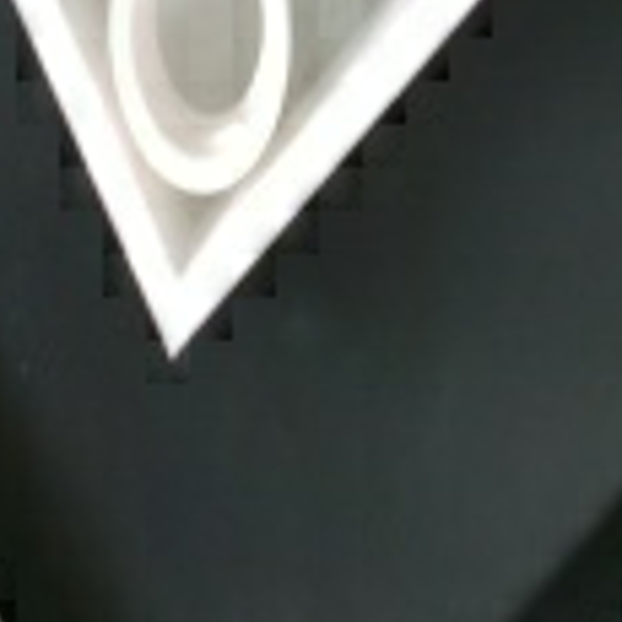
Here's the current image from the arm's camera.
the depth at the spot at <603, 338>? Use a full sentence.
The range from the camera to the spot at <603, 338> is 19.5 centimetres.
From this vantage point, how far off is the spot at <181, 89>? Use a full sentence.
From the lens, the spot at <181, 89> is about 17.7 centimetres away.
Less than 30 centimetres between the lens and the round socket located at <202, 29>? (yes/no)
Yes.
